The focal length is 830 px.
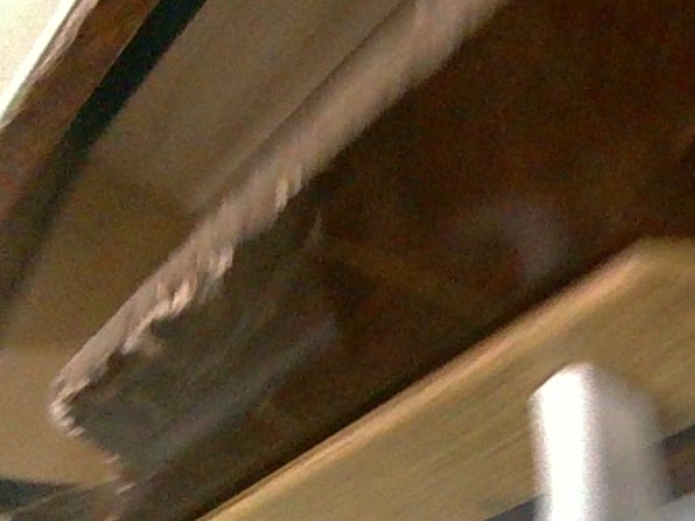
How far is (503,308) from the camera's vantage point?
0.10 m

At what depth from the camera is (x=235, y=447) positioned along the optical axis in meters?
0.12

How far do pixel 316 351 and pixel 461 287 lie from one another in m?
0.02

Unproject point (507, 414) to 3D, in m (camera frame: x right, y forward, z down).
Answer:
(0.021, 0.104, 0.020)

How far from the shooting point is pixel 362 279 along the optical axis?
9.7 centimetres

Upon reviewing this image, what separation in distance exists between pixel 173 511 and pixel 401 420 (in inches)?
1.86

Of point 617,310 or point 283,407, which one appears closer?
point 617,310

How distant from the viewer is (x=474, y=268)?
9.3 centimetres

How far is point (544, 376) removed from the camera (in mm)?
100

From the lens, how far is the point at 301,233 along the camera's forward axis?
9.4 cm

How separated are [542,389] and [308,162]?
4.0 cm

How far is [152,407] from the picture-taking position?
0.12 m

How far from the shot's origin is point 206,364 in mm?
110

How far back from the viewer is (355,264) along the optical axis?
0.314 feet

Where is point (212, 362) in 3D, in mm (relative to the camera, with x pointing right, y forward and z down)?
(-17, 110, 13)

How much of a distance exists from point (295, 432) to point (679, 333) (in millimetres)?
53

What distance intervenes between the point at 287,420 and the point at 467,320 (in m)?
0.03

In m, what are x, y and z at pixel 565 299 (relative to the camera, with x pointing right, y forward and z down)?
(0.025, 0.093, 0.004)
